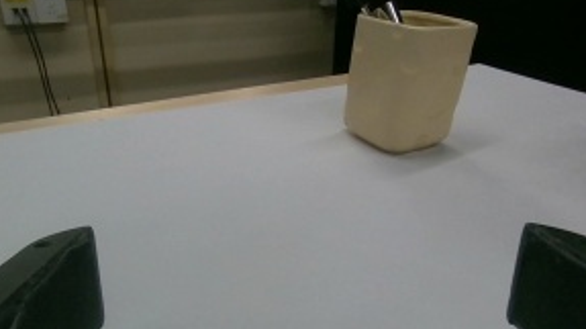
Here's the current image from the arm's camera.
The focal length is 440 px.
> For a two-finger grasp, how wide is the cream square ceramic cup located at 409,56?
0.098 m.
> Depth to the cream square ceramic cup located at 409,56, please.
0.350 m.
